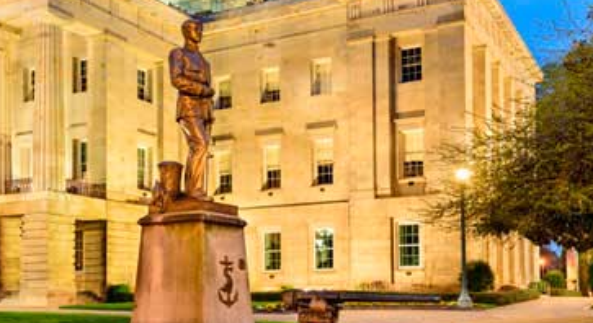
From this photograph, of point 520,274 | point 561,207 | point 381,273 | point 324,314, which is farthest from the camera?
point 520,274

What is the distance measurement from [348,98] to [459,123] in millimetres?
5875

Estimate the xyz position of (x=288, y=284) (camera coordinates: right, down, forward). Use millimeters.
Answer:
(-400, 6156, 41852)

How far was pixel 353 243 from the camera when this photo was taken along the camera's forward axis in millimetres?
40187

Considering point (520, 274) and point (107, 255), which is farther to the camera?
point (520, 274)

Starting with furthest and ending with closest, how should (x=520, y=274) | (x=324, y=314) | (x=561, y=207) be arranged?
(x=520, y=274) > (x=561, y=207) > (x=324, y=314)

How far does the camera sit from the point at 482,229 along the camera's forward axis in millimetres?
23140

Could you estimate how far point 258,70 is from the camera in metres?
44.8

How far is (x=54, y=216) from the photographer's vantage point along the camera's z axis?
3711cm

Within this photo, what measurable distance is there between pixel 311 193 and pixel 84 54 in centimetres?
1390

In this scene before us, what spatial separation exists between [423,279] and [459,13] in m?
12.5

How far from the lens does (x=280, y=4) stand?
145 feet

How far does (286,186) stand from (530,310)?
16.8 metres

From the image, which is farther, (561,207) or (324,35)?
(324,35)

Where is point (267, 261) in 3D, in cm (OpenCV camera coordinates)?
(-152, 520, 4338)

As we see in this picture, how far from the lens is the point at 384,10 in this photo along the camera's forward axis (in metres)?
40.8

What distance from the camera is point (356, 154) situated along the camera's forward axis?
1597 inches

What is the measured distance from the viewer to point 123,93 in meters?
42.2

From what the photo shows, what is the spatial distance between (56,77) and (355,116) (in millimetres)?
14221

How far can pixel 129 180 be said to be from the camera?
139ft

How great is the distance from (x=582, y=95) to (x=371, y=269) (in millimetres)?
22891

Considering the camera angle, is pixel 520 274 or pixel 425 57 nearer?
pixel 425 57

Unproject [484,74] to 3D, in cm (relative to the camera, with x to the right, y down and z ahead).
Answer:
(948, -441, 4162)
